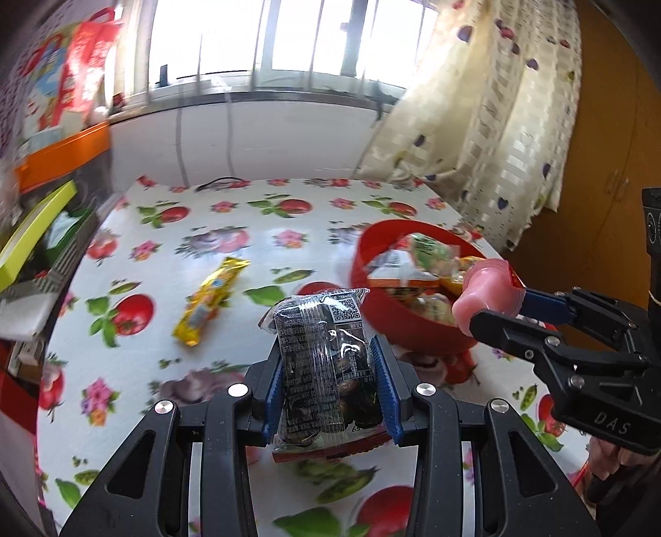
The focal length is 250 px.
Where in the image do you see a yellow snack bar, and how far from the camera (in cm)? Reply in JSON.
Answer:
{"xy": [211, 298], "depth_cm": 26.1}

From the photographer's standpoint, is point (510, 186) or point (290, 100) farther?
point (510, 186)

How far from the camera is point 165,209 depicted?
1.418ft

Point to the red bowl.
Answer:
(372, 256)

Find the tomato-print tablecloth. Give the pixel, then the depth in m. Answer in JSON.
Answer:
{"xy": [256, 223], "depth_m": 0.420}

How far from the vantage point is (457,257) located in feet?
1.059

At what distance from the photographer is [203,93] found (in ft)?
1.464

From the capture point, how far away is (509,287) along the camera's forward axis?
0.409ft

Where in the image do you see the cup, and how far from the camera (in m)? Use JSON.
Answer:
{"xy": [488, 289], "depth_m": 0.124}

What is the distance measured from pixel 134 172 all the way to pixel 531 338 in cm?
81.1

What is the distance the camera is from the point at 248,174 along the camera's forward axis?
61.6 centimetres

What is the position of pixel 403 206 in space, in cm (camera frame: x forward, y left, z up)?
(56.4, -17.4, 16.6)

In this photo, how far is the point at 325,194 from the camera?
54.8 cm

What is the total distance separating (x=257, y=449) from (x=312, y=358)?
14.1 cm

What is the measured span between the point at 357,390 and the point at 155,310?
0.270 meters

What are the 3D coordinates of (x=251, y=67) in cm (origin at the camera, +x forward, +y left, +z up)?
(43.9, 18.8, 50.9)

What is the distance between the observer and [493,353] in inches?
10.69

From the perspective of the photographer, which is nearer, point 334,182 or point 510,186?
point 334,182

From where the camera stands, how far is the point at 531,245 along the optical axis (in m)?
0.808

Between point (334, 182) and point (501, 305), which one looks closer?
point (501, 305)

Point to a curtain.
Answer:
(496, 136)

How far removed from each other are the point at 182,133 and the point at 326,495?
2.404ft
